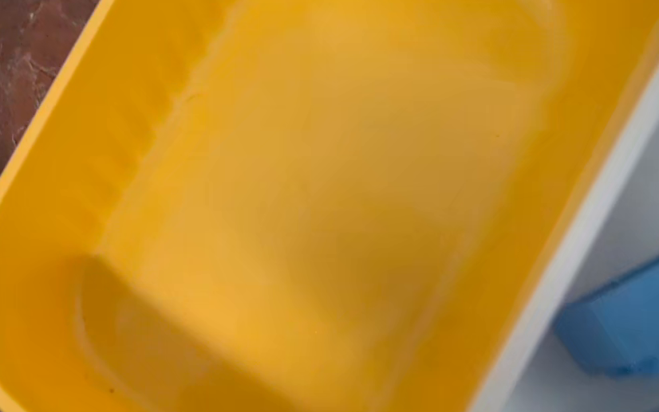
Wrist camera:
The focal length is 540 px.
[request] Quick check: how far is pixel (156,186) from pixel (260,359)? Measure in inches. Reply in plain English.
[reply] approx 3.4 inches
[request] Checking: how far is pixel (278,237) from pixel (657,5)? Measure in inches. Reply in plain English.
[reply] About 5.1 inches, straight-line.
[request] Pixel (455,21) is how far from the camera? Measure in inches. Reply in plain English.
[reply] 9.9 inches, roughly.
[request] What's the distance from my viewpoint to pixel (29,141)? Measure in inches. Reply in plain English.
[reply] Estimated at 6.8 inches.
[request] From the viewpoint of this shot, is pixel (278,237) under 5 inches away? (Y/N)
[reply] N
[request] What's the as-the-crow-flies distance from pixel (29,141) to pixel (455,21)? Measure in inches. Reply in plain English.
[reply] Approximately 6.9 inches.
